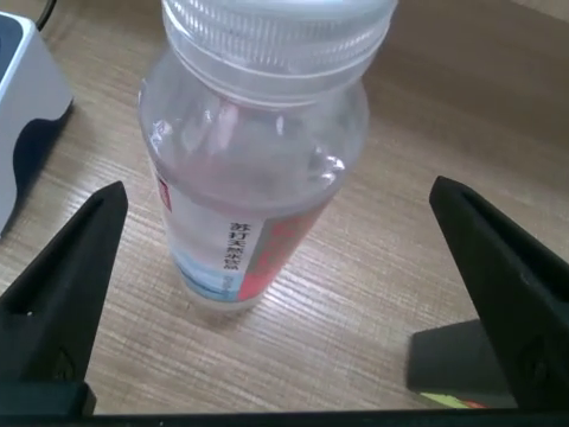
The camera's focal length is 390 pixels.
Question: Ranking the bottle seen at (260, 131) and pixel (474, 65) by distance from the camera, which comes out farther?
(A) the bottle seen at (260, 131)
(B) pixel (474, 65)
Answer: (B) pixel (474, 65)

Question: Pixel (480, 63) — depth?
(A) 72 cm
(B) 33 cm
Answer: (B) 33 cm

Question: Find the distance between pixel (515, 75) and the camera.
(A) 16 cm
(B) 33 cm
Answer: (B) 33 cm

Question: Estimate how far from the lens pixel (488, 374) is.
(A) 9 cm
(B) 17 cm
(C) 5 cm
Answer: (B) 17 cm

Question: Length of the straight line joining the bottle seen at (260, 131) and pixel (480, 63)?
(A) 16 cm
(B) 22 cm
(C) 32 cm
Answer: (C) 32 cm

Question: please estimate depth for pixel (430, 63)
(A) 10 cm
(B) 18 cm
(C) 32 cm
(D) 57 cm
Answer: (C) 32 cm

